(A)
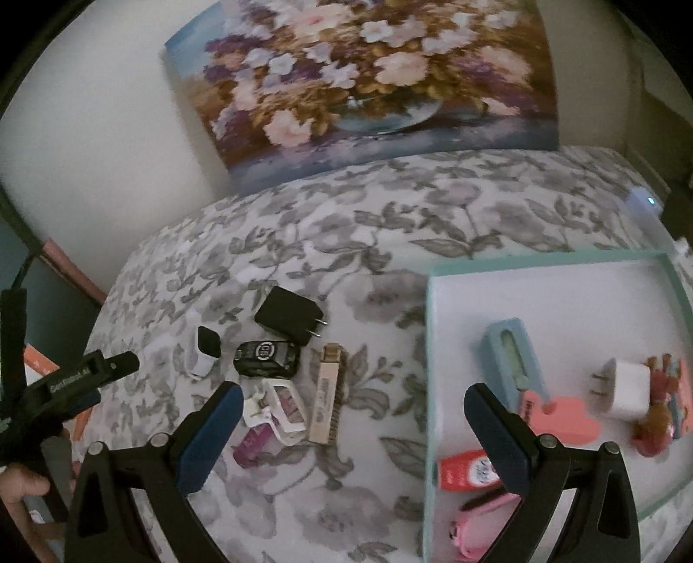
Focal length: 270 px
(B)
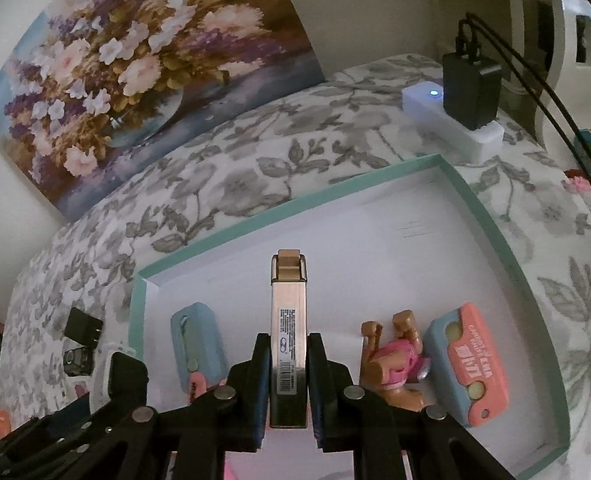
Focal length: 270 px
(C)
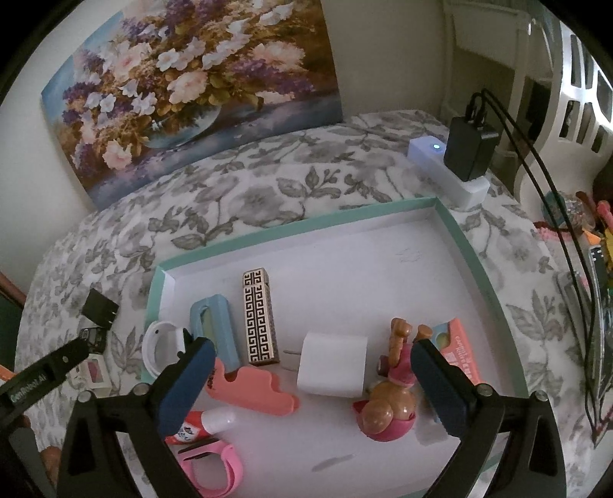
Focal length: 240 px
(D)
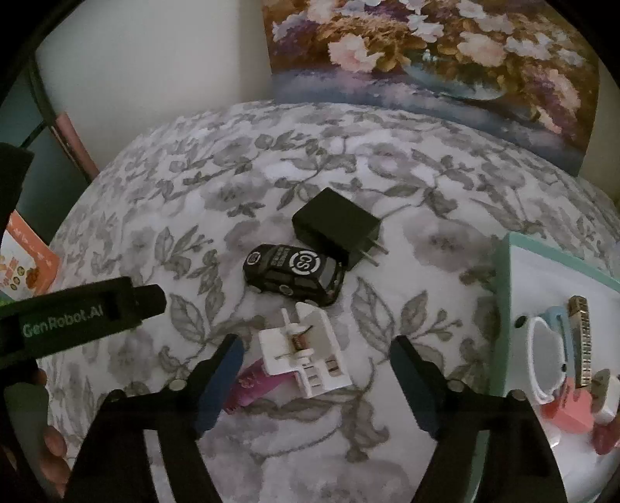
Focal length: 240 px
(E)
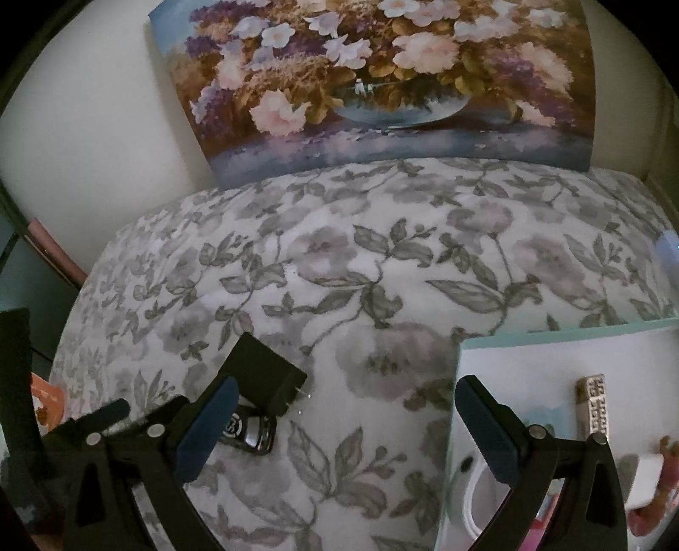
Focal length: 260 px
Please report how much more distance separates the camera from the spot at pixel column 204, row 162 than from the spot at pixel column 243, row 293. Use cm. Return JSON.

{"estimate_cm": 16.7}

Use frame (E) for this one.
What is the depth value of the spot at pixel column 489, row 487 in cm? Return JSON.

{"estimate_cm": 10.8}

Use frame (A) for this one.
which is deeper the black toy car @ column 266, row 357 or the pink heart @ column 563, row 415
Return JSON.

{"estimate": "black toy car"}

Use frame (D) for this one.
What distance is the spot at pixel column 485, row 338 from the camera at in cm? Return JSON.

{"estimate_cm": 12.9}

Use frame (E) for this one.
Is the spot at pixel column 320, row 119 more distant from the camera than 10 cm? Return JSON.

{"estimate": true}

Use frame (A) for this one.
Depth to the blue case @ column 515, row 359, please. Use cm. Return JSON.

{"estimate_cm": 15.7}

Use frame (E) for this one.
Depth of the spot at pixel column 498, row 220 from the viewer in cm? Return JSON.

{"estimate_cm": 21.0}

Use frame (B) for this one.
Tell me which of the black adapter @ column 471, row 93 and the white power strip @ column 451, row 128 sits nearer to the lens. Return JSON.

{"estimate": "black adapter"}

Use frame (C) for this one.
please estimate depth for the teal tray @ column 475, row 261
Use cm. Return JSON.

{"estimate_cm": 15.8}

